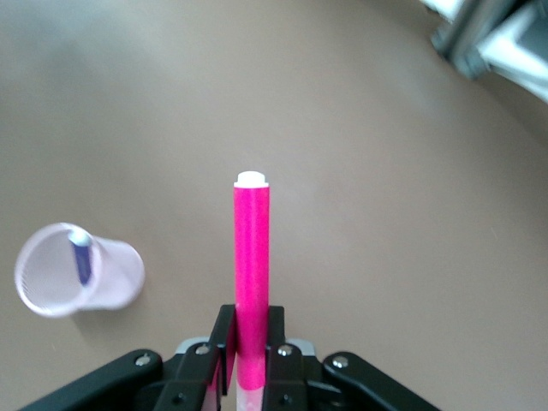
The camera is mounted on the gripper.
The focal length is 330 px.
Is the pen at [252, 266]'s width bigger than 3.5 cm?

No

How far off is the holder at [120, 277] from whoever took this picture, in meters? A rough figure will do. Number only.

0.38

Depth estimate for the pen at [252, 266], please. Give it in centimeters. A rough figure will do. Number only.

14

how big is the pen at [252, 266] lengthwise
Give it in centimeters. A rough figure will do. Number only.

9

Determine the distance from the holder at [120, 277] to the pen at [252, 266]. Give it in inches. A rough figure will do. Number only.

12

